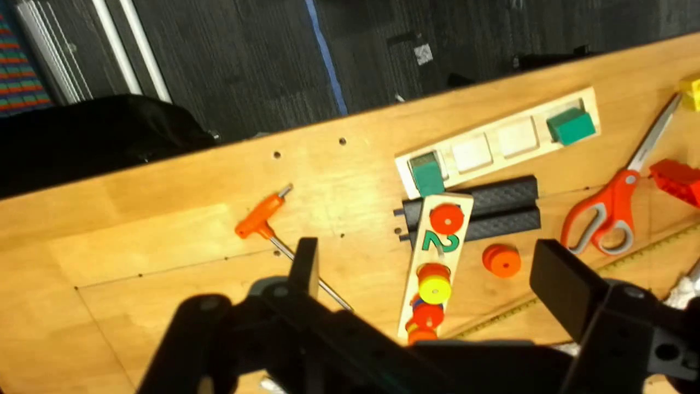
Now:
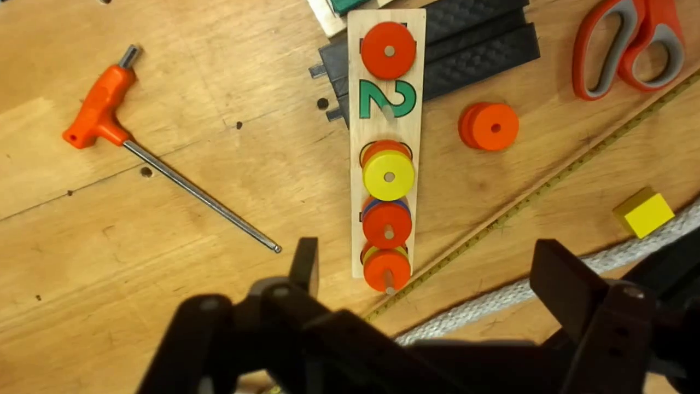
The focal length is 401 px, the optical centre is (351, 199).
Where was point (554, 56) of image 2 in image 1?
[551, 225]
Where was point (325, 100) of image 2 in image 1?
[399, 229]
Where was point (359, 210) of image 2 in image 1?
[410, 299]
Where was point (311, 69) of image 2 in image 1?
[395, 210]
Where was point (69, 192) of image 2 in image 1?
[225, 258]
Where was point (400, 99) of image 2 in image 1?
[449, 243]
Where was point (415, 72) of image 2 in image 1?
[461, 230]
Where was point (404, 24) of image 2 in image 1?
[459, 205]
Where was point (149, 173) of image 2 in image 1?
[278, 254]
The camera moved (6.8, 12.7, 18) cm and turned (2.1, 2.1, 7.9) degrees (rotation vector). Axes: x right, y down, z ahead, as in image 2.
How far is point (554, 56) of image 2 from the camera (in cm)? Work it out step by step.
Same point in image 1: (551, 225)
Lens distortion: small
Without the rotation = (551, 225) rotated by (-2.1, -2.1, -7.9) degrees = (536, 213)
Parallax in y = 213 - 56 = 157 px
Pixels from centre = 213 - 199 = 14 px
Depth = (focal length * move down - pixels from centre * move ahead) / parallax = (401 * 12.7 - 14 * 18) / 157 = (5092.7 - 252) / 157 = 4840.7 / 157 = 30.8 cm
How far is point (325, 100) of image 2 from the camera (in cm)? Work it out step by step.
Same point in image 1: (399, 229)
Lens distortion: small
Without the rotation = (399, 229) rotated by (-2.1, -2.1, -7.9) degrees = (389, 238)
Parallax in y = 238 - 100 = 138 px
Pixels from centre = 238 - 199 = 39 px
Depth = (focal length * move down - pixels from centre * move ahead) / parallax = (401 * 12.7 - 39 * 18) / 138 = (5092.7 - 702) / 138 = 4390.7 / 138 = 31.8 cm
